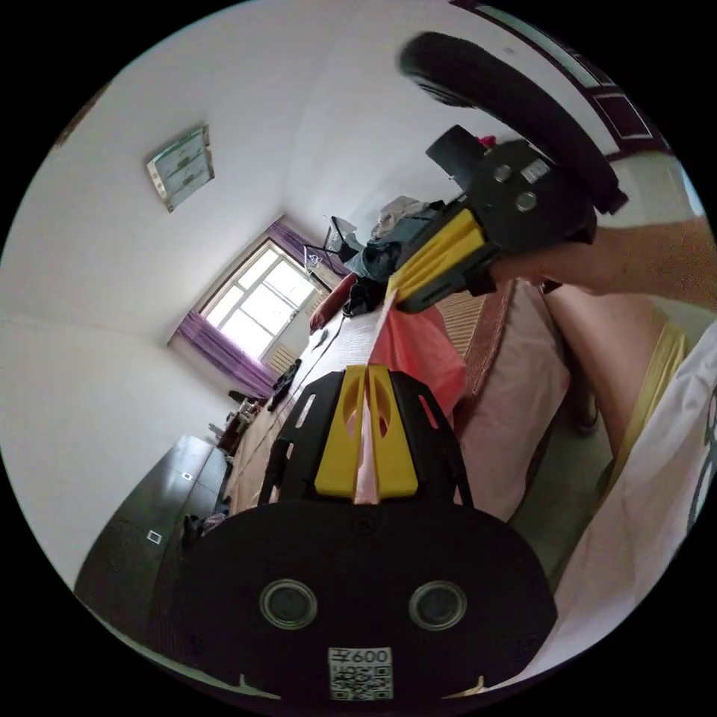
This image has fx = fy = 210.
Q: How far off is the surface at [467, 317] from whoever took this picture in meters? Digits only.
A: 0.52
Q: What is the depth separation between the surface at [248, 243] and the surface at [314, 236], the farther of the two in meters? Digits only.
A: 0.72
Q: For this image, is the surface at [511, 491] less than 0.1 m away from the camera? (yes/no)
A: No
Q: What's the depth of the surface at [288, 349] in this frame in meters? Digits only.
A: 5.49
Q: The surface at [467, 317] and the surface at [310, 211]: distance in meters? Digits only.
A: 5.86
